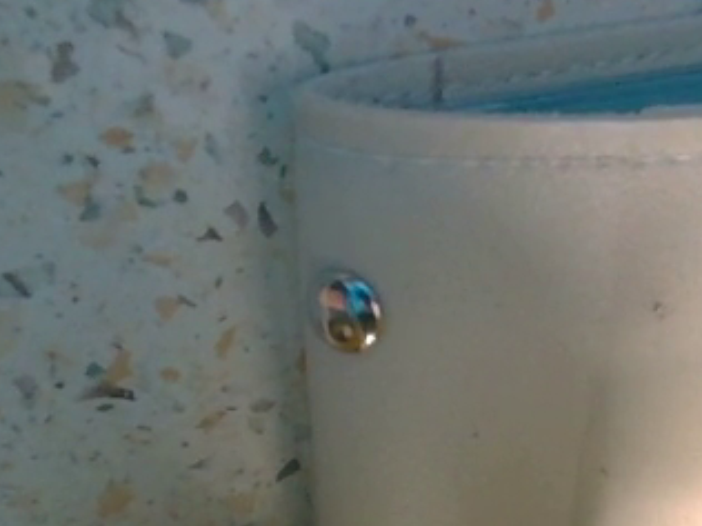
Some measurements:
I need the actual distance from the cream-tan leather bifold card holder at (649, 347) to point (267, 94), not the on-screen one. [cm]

3.8 cm

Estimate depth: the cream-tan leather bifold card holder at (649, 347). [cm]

7.2 cm

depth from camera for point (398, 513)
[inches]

2.9 in

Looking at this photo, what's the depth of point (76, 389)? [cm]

7.2 cm

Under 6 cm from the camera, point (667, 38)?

no

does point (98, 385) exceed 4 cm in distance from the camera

yes

